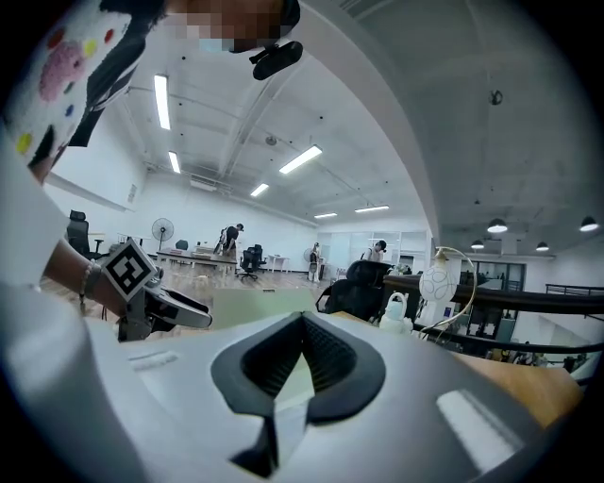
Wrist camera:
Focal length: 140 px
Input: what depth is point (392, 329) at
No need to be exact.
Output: 0.4 meters
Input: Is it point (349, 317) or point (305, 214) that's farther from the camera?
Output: point (305, 214)
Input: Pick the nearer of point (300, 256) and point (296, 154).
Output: point (296, 154)
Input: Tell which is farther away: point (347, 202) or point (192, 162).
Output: point (347, 202)
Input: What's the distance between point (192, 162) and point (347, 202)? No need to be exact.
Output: 5.7 meters
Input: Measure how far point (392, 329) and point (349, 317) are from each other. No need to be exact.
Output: 0.3 meters
